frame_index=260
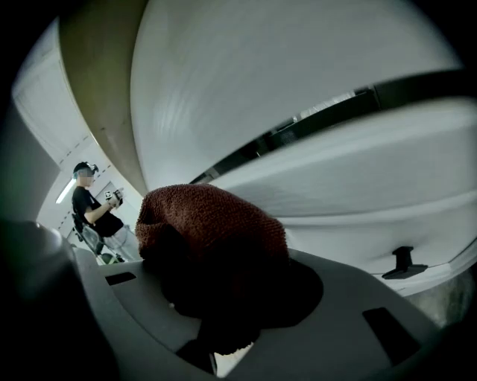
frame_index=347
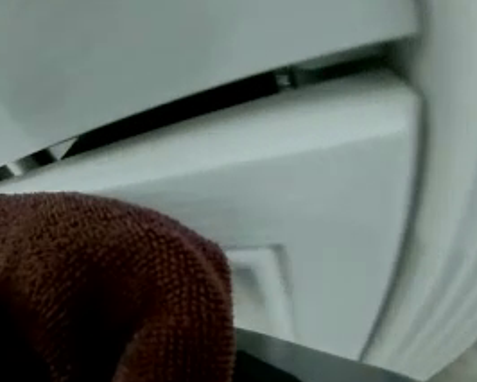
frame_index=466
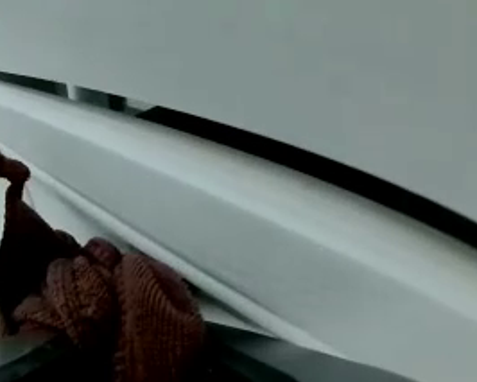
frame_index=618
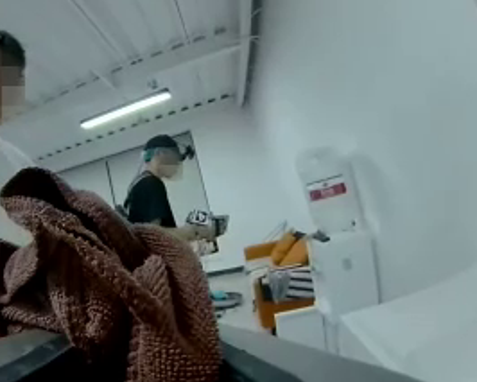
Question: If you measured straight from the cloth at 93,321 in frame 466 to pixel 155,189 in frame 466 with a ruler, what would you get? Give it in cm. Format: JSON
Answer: {"answer_cm": 4.7}

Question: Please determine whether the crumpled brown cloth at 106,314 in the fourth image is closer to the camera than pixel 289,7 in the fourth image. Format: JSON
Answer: {"answer": true}

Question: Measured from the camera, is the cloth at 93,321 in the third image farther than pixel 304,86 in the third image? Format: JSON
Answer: {"answer": true}

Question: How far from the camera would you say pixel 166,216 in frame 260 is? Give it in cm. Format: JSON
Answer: {"answer_cm": 8.5}

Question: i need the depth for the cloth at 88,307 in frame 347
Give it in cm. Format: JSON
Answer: {"answer_cm": 6.3}

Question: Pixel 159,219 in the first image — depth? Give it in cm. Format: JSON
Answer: {"answer_cm": 8.5}

